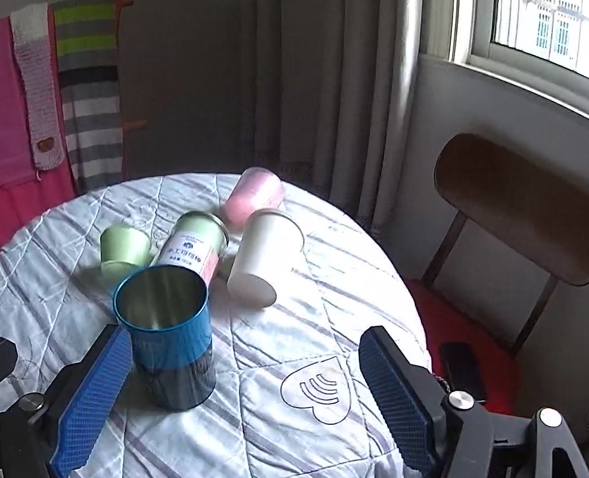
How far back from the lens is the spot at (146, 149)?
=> 55.8 in.
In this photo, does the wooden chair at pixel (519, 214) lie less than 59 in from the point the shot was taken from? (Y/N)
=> Y.
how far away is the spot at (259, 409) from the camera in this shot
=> 10.4 in.
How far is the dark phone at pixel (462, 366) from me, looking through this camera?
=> 24.7 in.
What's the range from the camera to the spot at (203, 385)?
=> 9.9 in.
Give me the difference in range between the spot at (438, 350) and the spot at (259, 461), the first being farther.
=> 17.3 in.
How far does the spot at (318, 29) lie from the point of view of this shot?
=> 36.0 in.
